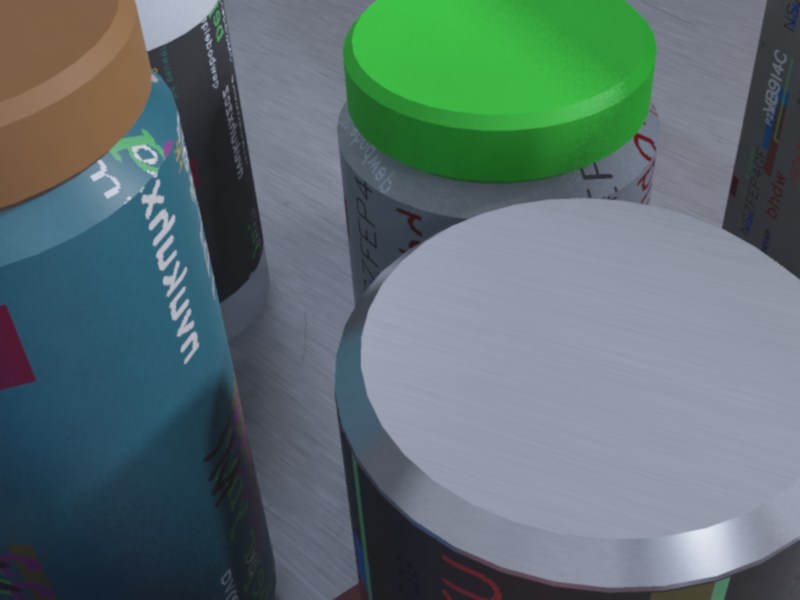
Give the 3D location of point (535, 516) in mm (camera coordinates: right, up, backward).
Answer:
(16, -26, -132)

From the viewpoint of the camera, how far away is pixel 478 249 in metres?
0.169

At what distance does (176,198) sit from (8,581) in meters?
0.076

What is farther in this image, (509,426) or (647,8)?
(647,8)

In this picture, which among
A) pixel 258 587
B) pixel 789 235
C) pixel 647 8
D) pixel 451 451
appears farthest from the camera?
pixel 647 8

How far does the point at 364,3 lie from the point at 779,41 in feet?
0.800

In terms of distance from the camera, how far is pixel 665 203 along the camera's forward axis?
0.352 meters

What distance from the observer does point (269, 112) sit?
1.321 feet

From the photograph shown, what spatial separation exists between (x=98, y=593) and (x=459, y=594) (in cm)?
8.1

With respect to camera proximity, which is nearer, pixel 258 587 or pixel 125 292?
pixel 125 292

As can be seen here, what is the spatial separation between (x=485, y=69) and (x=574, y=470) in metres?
0.092

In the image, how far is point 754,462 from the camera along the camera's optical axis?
0.446ft

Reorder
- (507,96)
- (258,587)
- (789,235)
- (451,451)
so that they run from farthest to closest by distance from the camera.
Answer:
(789,235)
(258,587)
(507,96)
(451,451)

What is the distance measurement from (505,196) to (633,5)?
0.280 metres

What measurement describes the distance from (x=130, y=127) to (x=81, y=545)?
0.074 metres

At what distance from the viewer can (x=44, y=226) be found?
0.145m

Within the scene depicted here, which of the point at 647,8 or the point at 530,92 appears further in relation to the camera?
the point at 647,8

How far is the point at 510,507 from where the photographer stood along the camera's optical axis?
0.133 meters

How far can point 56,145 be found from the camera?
0.141m

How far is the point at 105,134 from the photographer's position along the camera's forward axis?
147 mm

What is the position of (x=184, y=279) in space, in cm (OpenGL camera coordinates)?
(-3.4, 0.3, -17.1)

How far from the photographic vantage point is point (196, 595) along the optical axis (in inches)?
8.17

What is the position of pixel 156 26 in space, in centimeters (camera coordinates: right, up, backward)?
(-5.5, 6.2, -24.6)
